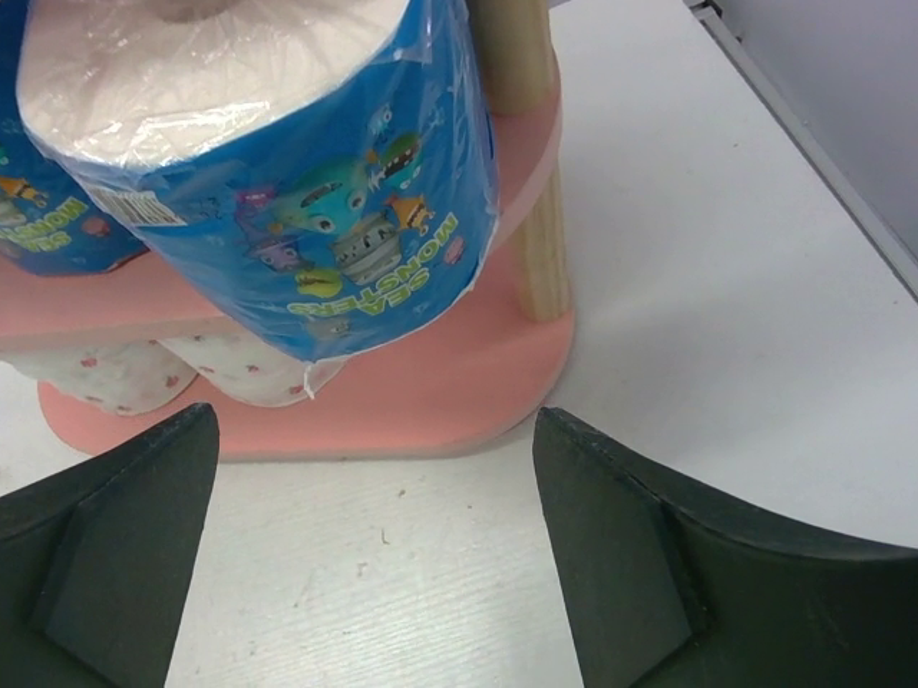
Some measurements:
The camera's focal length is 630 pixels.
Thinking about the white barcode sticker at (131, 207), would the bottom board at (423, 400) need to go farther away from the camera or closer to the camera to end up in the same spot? Closer.
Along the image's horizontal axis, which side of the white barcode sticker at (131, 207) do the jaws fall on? Right.
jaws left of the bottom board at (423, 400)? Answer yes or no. Yes.
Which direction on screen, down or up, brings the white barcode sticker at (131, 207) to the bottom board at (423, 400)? Down.
